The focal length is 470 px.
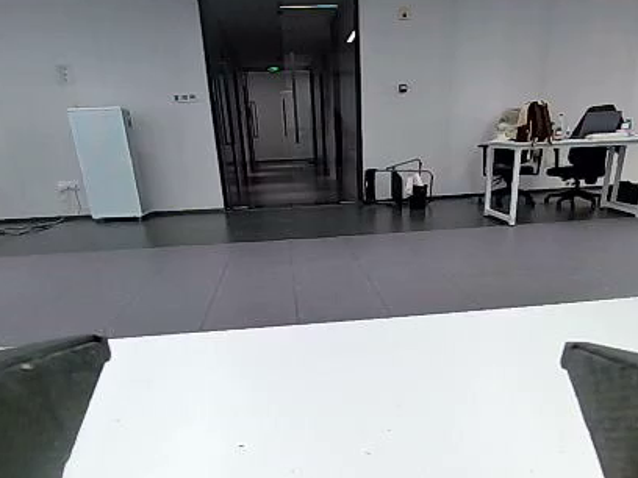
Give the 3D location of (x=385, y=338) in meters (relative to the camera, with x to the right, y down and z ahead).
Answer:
(0.057, 0.085, 0.398)

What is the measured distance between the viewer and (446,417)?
28.1 cm

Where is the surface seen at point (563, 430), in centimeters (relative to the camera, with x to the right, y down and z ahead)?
(14.5, 11.3, 26.1)

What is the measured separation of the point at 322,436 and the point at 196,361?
0.472 feet

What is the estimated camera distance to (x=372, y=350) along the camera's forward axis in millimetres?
375

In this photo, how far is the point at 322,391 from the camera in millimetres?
320

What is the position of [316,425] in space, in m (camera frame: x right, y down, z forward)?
(-0.002, 0.117, 0.283)

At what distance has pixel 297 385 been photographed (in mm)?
329

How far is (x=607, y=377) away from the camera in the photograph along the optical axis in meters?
0.078

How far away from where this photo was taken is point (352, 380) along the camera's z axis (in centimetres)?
33.2

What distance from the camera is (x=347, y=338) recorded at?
0.401 meters

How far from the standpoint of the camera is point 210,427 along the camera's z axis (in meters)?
0.287

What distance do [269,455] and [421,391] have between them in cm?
11.6

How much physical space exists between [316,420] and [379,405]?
44 mm

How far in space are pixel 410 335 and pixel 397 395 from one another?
10.1 centimetres

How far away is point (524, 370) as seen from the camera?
33.1 centimetres
